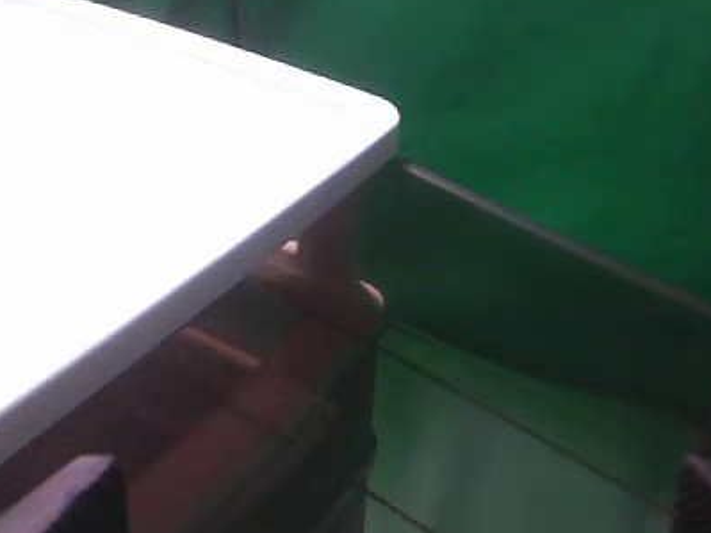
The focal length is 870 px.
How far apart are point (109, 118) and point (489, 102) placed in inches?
11.77

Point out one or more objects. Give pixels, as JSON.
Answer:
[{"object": "pulled-out drawer", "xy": [585, 296]}]

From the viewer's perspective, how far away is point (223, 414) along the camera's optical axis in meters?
0.339

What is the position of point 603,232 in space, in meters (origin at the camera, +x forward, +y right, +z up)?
(0.584, 0.166, 0.023)

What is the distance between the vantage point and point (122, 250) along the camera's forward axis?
0.902 ft

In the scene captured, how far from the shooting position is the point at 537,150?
578 mm

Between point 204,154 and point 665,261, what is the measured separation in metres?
0.357

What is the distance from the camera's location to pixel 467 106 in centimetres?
58.8

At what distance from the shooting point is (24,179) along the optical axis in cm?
30.8

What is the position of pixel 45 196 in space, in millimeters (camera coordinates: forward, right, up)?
(299, -103, 23)

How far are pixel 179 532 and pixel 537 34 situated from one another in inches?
14.43

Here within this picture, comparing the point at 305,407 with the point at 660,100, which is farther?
the point at 660,100

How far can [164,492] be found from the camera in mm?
310

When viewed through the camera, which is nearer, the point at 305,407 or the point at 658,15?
the point at 305,407

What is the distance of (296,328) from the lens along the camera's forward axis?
1.254 ft

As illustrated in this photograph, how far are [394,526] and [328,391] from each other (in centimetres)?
18.8

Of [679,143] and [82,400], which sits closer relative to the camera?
[82,400]

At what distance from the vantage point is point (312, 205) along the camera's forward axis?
316 mm
